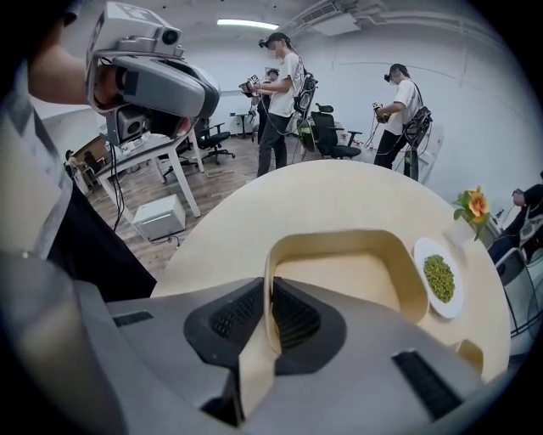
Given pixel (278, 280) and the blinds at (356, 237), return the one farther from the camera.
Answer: No blinds in view
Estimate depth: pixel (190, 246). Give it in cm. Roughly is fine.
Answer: 17 cm
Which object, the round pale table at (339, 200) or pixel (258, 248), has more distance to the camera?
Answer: The round pale table at (339, 200)
